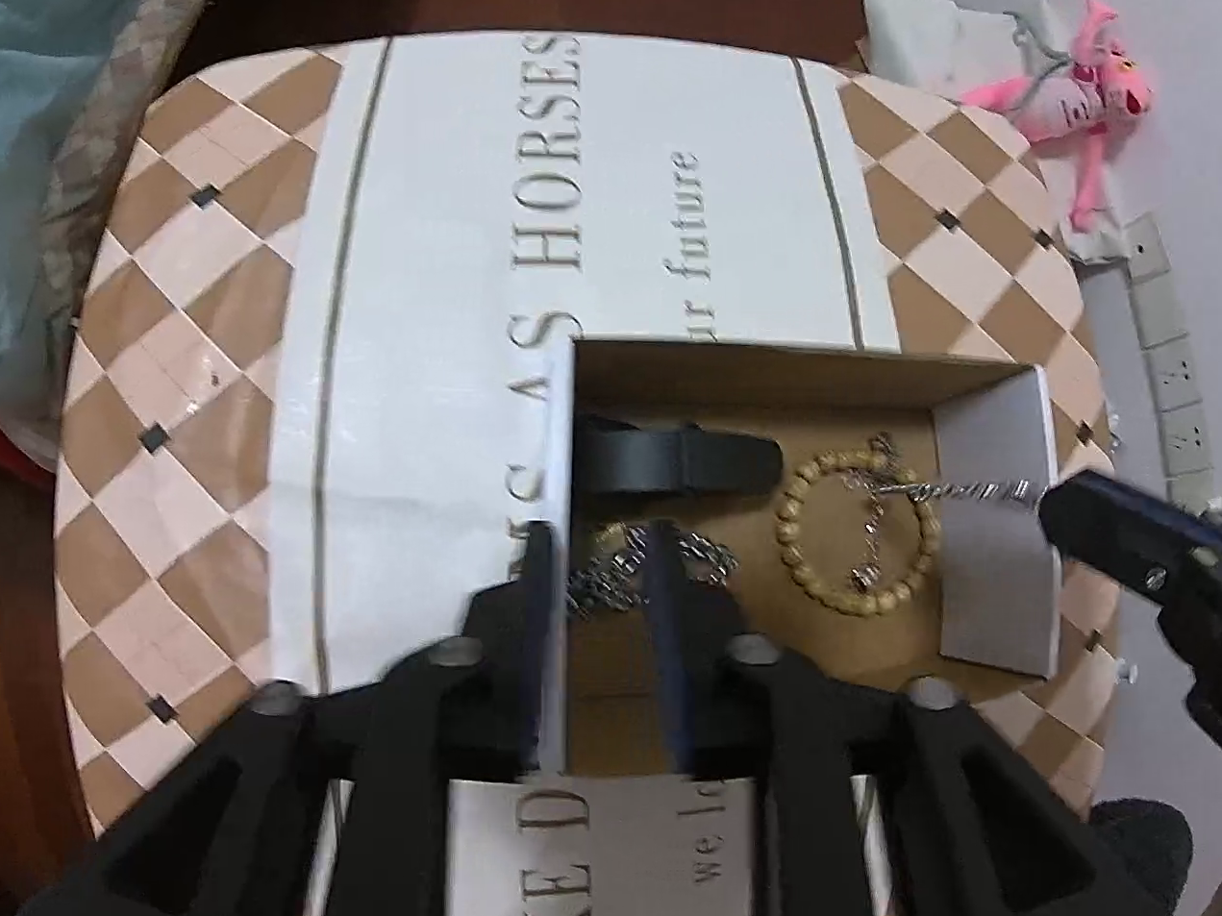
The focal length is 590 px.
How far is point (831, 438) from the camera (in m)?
0.232
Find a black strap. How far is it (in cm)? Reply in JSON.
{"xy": [616, 458], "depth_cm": 17.7}
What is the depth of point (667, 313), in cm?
24.1
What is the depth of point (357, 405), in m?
0.220
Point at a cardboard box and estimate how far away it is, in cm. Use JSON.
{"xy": [959, 418], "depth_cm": 22.0}
